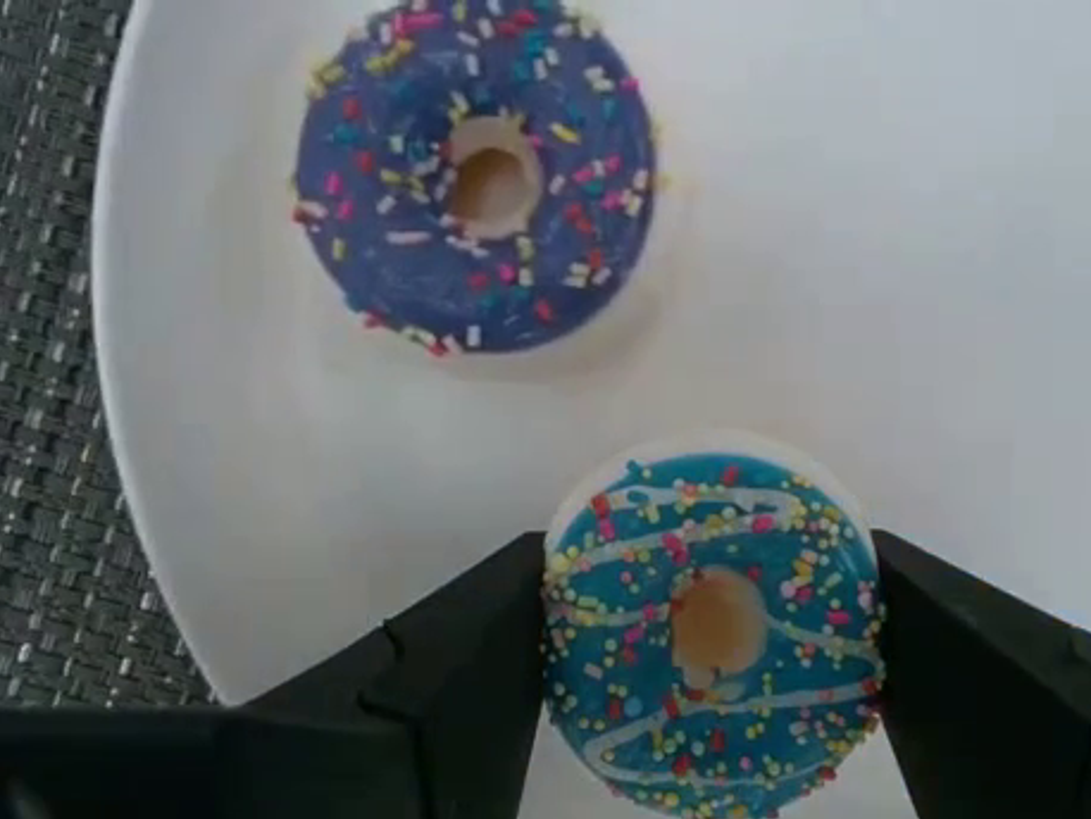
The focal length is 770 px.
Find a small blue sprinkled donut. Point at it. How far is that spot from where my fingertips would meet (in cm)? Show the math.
Where the fingertips would meet: pixel (710, 571), depth ~ 11.0 cm
Small blue sprinkled donut: pixel (468, 79), depth ~ 9.0 cm
Forward = object depth - fingertip depth = 9.0 - 11.0 = -2.0 cm
Right of the fingertips ~ -3.0 cm
Down from the fingertips ~ -6.1 cm
Distance = sqrt(forward**2 + right**2 + down**2) = sqrt((-2.0)**2 + (-3.0)**2 + (-6.1)**2) = 7.1 cm
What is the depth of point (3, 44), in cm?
10.5
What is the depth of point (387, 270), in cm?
9.1
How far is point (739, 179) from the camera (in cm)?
10.8
